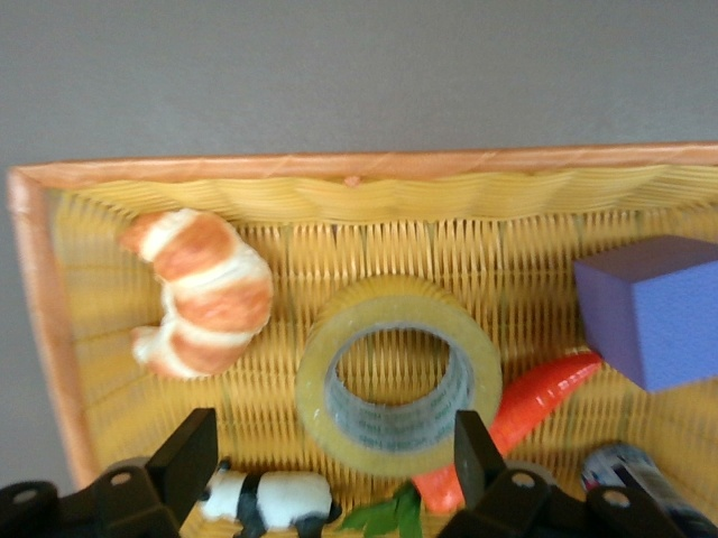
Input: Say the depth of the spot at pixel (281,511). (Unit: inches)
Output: 10.7 inches
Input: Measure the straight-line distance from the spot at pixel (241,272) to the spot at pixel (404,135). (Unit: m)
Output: 0.121 meters
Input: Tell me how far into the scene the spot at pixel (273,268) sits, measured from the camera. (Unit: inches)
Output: 10.5 inches
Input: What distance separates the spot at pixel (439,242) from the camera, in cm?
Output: 26.5 centimeters
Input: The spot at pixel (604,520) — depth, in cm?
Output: 9.2 centimeters
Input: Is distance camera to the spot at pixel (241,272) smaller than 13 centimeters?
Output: No
